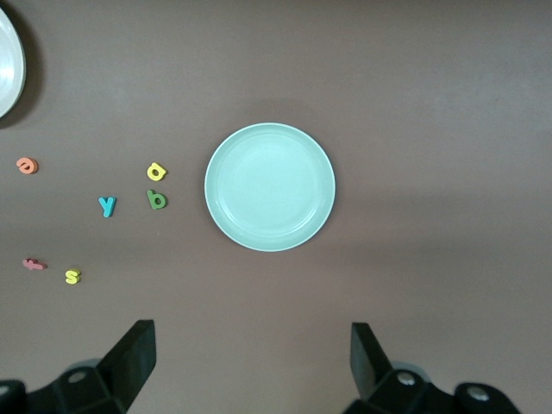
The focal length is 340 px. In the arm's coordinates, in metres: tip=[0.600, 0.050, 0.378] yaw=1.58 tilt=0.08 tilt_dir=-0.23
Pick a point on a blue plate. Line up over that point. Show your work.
Blue plate: at (269, 177)
Where the gripper would land: (273, 200)
Error right in the picture ≈ -0.006 m
Error up in the picture ≈ 0.037 m
Picture right, in the arm's axes = (cos(yaw), sin(yaw)) = (cos(1.58), sin(1.58)) = (-0.009, 1.000)
Picture up, in the arm's axes = (-sin(yaw), cos(yaw)) = (-1.000, -0.009)
Move = error right × picture right + error up × picture up = -0.006 × (-0.009, 1.000) + 0.037 × (-1.000, -0.009) = (-0.037, -0.006) m
Goal = tip + move = (0.600, 0.050) + (-0.037, -0.006) = (0.563, 0.044) m
Distance to move = √((-0.037)² + (-0.006)²) = 0.037 m
Already lined up (within 0.02 m)? 0.037 ≥ 0.02, so no
